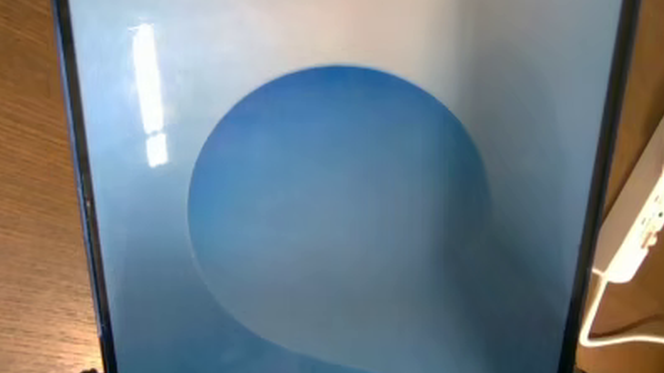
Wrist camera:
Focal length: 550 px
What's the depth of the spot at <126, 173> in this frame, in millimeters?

74 mm.

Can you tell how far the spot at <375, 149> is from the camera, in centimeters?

7.5 cm.

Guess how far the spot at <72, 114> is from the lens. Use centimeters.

7.2 cm.

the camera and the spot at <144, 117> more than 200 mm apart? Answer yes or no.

No.

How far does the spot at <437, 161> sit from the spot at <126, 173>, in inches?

1.7 in.

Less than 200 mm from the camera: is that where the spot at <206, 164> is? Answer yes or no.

Yes.

